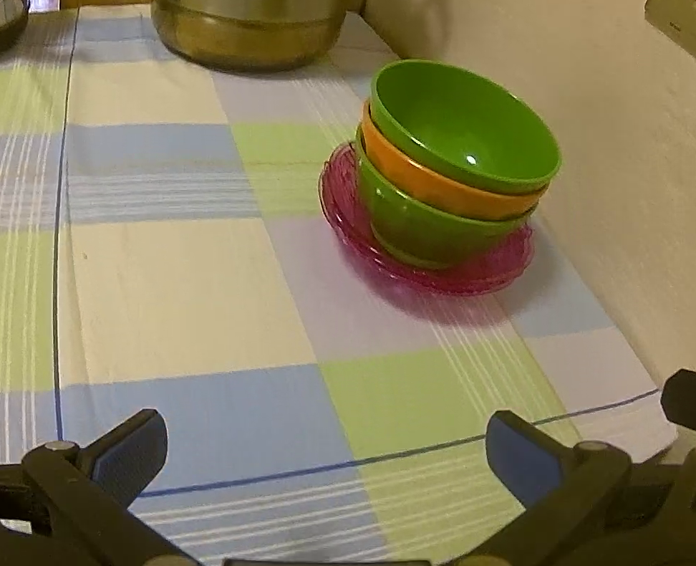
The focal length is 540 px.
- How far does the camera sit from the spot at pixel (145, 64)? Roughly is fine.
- 0.57 m.
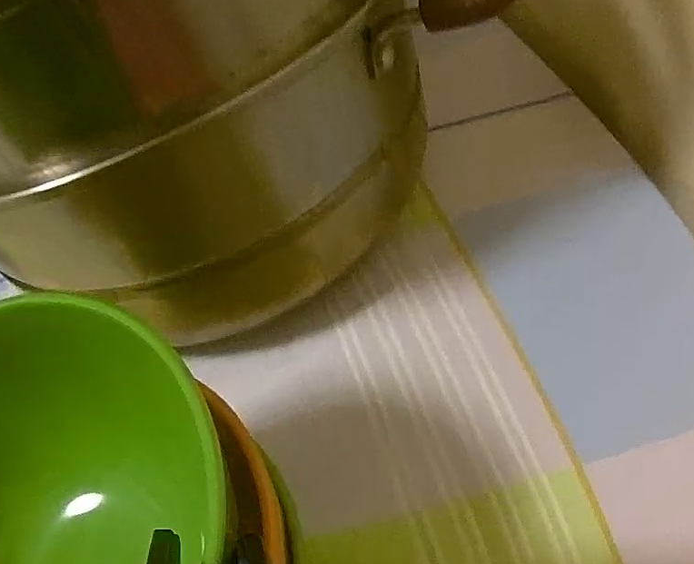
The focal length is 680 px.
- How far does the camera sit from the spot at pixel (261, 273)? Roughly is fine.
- 0.29 m.
